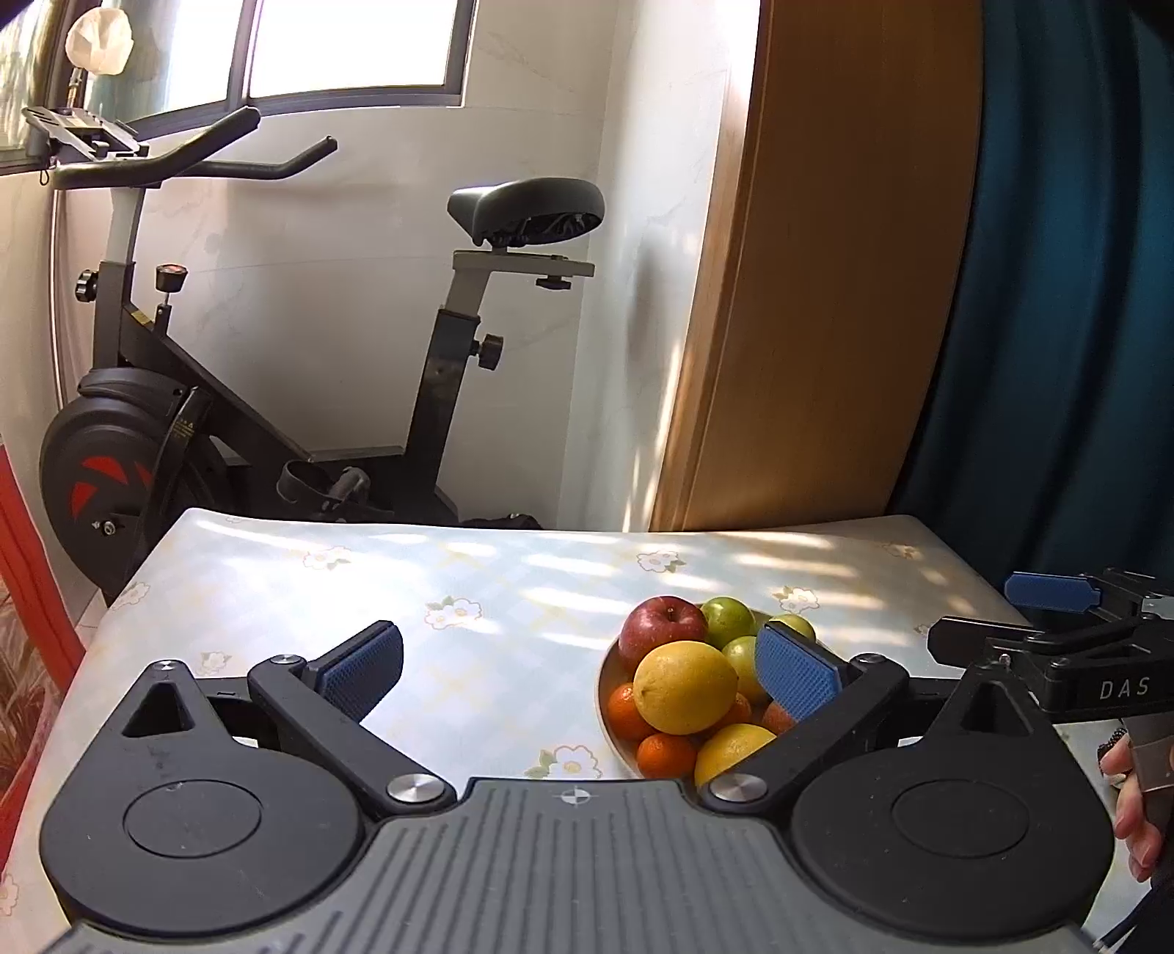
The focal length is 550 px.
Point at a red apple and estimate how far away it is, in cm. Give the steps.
Pixel: (662, 621)
Edge pixels: (617, 645), (700, 609)
Size in the image = √((700 − 617)² + (645 − 609)²) = 90 px
Actual size ≈ 6.3 cm
Depth = focal length × actual size / size in the image = 550 × 6.3 / 90 = 38.5 cm
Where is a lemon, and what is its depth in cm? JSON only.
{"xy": [682, 687], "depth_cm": 29.4}
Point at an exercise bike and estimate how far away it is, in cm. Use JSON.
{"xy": [132, 455], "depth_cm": 69.4}
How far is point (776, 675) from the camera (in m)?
0.122
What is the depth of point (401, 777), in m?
0.062
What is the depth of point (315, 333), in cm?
97.0
